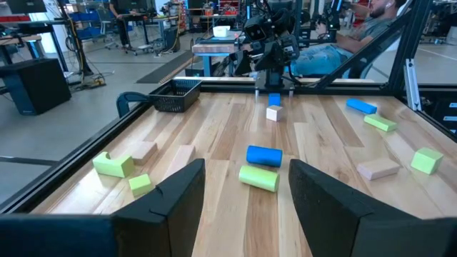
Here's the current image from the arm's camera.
<question>If the light green cylinder @ x=262, y=178 were pushed directly away from the green block @ x=427, y=158, would it move to the right or left in the image?
(A) right
(B) left</question>
<answer>(B)</answer>
<question>If the light green cylinder @ x=262, y=178 were shoved straight away from the green block @ x=427, y=158, which way would it slide in the camera's view, right or left?
(A) left
(B) right</question>
<answer>(A)</answer>
